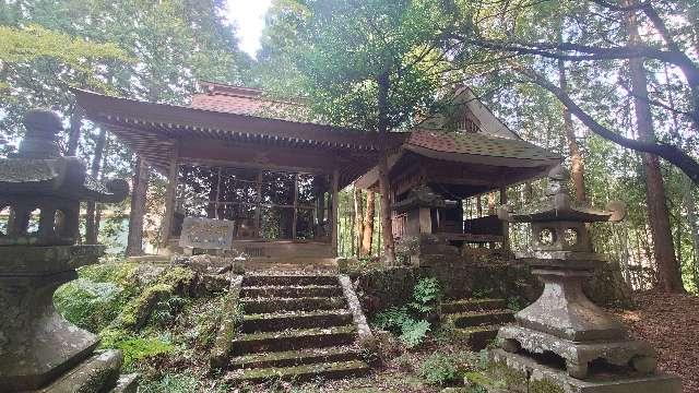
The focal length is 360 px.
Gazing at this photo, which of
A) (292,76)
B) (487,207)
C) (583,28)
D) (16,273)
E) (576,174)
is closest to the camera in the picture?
(16,273)

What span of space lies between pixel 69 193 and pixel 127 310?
4.72 metres

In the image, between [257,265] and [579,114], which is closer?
[579,114]

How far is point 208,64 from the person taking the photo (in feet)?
59.2

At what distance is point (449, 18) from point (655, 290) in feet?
37.1

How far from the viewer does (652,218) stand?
39.0ft

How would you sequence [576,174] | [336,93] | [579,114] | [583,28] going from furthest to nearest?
[576,174] → [336,93] → [583,28] → [579,114]

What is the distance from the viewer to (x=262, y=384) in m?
5.29

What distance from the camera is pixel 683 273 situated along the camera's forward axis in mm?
20297

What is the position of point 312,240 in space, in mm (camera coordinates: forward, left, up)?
(12227, 1236, -1494)

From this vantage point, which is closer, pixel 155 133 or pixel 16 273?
pixel 16 273

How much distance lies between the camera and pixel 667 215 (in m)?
11.7

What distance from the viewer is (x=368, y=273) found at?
8.67 meters

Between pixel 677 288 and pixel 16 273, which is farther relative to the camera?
pixel 677 288

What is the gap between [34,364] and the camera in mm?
2148

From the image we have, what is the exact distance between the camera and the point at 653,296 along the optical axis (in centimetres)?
1106

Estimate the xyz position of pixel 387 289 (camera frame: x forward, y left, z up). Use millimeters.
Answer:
(8680, -903, -2239)

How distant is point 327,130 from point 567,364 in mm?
8306

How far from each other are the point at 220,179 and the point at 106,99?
389 cm

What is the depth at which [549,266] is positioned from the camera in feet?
14.0

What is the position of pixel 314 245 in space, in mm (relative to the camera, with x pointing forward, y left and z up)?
(12016, 1178, -1613)

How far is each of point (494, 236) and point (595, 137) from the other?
1188 centimetres

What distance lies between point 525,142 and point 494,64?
21.9 feet
